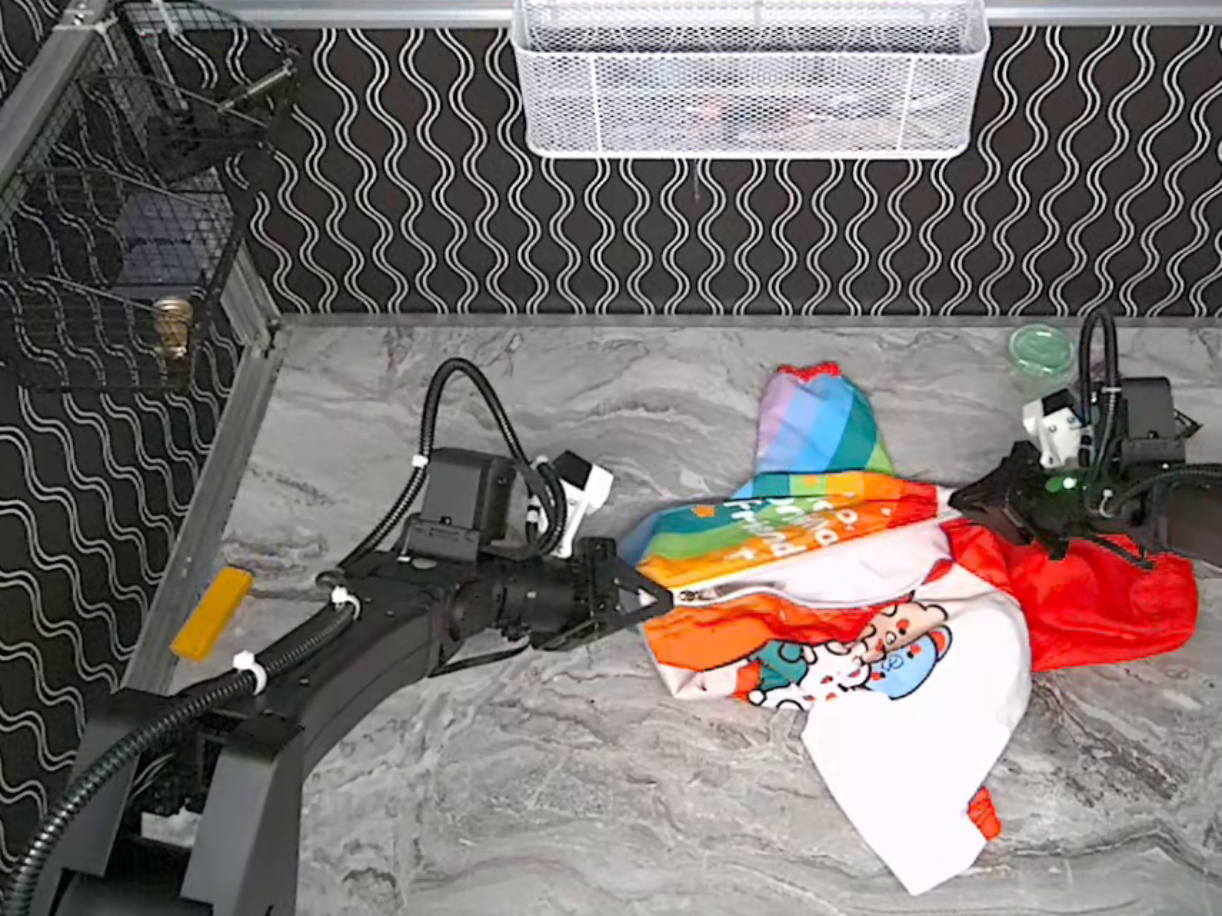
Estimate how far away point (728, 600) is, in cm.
89.1
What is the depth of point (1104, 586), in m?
0.979
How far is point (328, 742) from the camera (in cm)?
54.1
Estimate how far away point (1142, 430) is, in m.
0.831
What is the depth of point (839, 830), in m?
0.865
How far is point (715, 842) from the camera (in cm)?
86.0
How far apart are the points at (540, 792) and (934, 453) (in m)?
0.512
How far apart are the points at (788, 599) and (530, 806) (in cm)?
27.3
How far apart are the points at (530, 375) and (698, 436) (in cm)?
20.5
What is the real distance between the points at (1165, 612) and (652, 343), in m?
0.595
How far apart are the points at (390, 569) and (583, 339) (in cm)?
58.8
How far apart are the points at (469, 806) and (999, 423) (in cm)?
64.6
